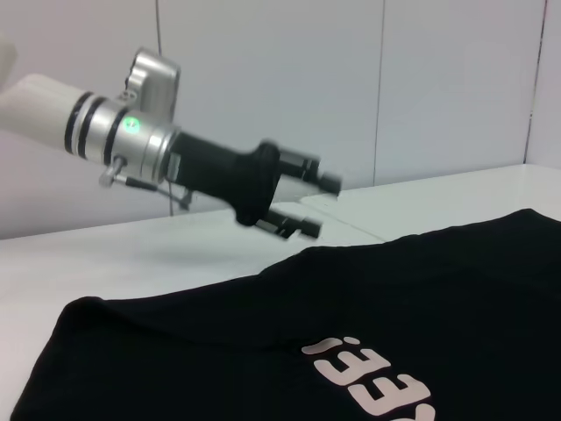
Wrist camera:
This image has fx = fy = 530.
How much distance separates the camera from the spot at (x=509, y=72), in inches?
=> Roughly 42.3 inches.
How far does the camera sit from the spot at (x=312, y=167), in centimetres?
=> Somewhere near 50.8 centimetres.
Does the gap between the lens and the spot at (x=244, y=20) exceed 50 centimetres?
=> yep
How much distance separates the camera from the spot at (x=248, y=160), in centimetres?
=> Maybe 49.1 centimetres.
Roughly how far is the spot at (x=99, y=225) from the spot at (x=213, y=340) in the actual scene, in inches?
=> My estimate is 15.8 inches.
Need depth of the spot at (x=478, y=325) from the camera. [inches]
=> I'd say 18.7 inches.
